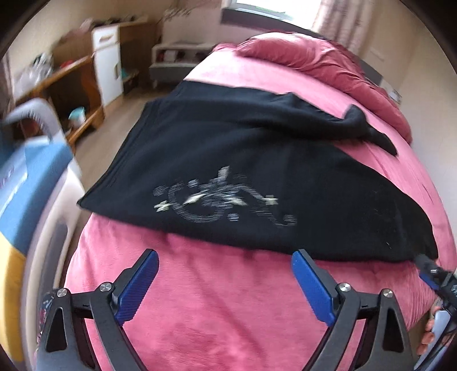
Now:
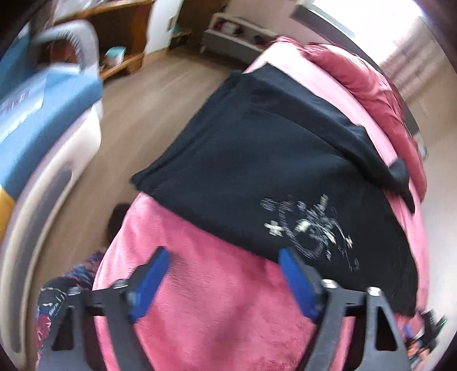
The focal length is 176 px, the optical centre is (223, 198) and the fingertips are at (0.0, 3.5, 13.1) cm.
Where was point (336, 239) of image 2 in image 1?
[246, 201]
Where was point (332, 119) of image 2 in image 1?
[243, 101]
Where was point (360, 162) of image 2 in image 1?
[279, 125]
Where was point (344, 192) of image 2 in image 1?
[255, 158]
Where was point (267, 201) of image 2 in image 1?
[159, 188]
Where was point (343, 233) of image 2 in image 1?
[258, 194]
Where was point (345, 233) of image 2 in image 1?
[262, 194]
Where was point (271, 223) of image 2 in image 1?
[160, 203]
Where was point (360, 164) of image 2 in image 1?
[280, 126]
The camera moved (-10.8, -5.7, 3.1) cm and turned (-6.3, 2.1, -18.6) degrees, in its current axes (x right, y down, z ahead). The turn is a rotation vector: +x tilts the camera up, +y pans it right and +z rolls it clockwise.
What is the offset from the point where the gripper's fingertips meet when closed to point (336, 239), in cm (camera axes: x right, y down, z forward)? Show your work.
Same point in image 1: (246, 201)
Lens distortion: too large to triangulate
Depth ≈ 16.6 cm
Right of the camera ≈ 12.8 cm
Down from the camera ≈ 4.6 cm
From the fingertips = (right, down, depth) - fingertips = (12.8, 4.6, 16.6) - (0.0, 3.5, 13.1) = (12.8, 1.1, 3.5) cm
Between the fingers? no
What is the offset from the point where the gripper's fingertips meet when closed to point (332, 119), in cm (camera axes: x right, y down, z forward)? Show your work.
Same point in image 1: (243, 101)
Lens distortion: too large to triangulate
Depth ≈ 22.9 cm
Right of the camera ≈ 18.0 cm
Down from the camera ≈ -13.1 cm
From the fingertips = (right, down, depth) - fingertips = (18.0, -13.1, 22.9) - (0.0, 3.5, 13.1) = (18.0, -16.6, 9.8) cm
Between the fingers? no
